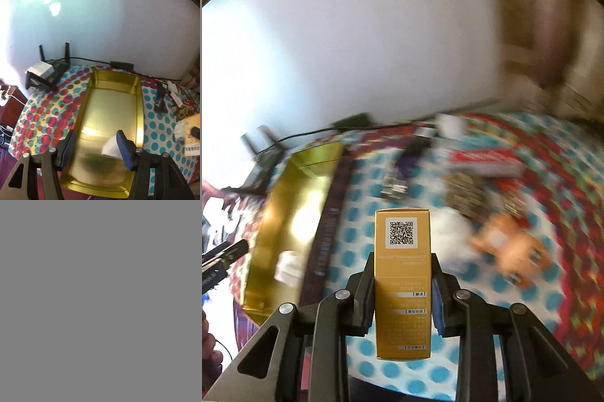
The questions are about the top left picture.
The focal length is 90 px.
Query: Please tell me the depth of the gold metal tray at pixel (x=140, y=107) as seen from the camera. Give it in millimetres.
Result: around 231 mm
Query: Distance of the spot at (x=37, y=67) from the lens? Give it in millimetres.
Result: around 310 mm
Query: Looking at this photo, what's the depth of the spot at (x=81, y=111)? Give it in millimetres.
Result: around 235 mm
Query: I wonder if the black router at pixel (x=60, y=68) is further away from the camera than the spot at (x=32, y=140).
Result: yes
